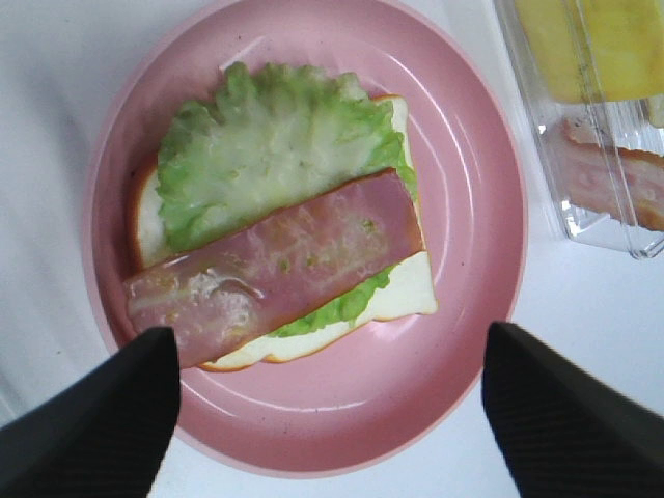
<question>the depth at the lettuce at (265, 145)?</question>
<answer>Roughly 20.5 cm.</answer>
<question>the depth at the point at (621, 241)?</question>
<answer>Roughly 29.1 cm.</answer>
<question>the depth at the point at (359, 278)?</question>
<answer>Roughly 22.0 cm.</answer>
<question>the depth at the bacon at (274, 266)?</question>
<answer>Roughly 20.4 cm.</answer>
